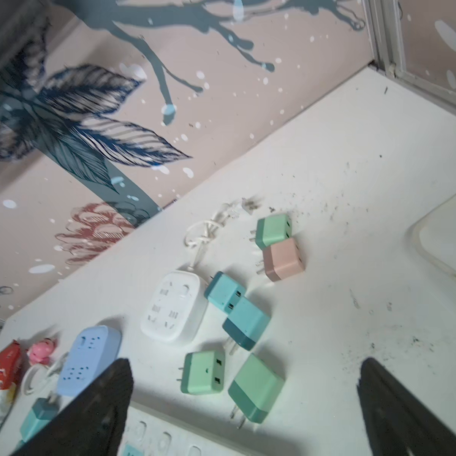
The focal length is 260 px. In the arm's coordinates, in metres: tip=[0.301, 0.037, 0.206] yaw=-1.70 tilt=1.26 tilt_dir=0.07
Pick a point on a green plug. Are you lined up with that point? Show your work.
Green plug: at (256, 388)
Where the gripper would land, going straight down: (363, 425)
Error right in the image ≈ -0.088 m
Error up in the image ≈ 0.031 m
Image right, in the arm's axes = (cos(yaw), sin(yaw)) = (cos(-1.70), sin(-1.70)) = (-0.129, -0.992)
Image up, in the arm's axes = (-sin(yaw), cos(yaw)) = (0.992, -0.129)
Move = error right × image right + error up × image up = -0.088 × (-0.129, -0.992) + 0.031 × (0.992, -0.129) = (0.042, 0.083) m
New position = tip + move = (0.301, 0.037) + (0.042, 0.083) = (0.343, 0.120) m
Distance to move = √(0.042² + 0.083²) = 0.093 m
Lined up (within 0.02 m)? 0.093 ≥ 0.02, so no
